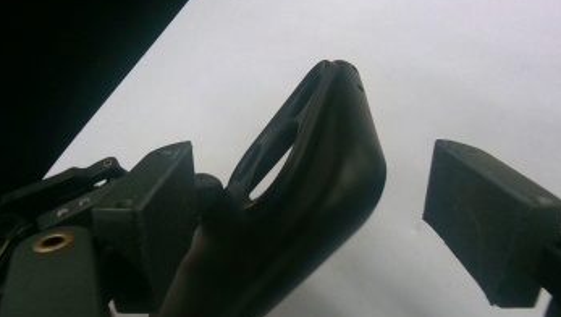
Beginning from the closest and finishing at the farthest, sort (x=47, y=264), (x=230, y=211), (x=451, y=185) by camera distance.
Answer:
(x=47, y=264), (x=451, y=185), (x=230, y=211)

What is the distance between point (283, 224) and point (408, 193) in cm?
14.1

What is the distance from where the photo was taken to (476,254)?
0.079m

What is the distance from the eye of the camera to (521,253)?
6.6cm

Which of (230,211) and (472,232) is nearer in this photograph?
(472,232)

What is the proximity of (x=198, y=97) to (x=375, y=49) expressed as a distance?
0.184 m

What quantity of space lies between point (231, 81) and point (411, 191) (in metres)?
0.210

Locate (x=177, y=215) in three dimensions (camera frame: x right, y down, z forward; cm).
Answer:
(-2.6, 1.5, 8.9)

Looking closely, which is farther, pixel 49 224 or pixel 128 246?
pixel 49 224

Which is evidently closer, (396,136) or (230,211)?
(230,211)

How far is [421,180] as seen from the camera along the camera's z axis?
214 millimetres

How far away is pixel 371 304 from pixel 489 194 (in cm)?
14.2

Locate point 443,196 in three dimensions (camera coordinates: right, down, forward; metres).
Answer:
(0.044, 0.010, 0.093)

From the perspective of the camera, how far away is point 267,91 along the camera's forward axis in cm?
31.7

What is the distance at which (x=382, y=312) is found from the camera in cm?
19.1

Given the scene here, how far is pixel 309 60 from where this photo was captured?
0.308 metres

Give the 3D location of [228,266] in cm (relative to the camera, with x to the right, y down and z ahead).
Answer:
(-1.7, 3.5, 11.4)

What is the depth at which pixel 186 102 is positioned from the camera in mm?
372

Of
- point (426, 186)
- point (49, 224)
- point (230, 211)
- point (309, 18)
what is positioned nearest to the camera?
point (230, 211)

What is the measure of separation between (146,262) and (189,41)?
0.396 meters

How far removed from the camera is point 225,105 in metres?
0.338

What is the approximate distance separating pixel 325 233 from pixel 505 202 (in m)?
0.041

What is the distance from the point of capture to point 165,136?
1.195 ft
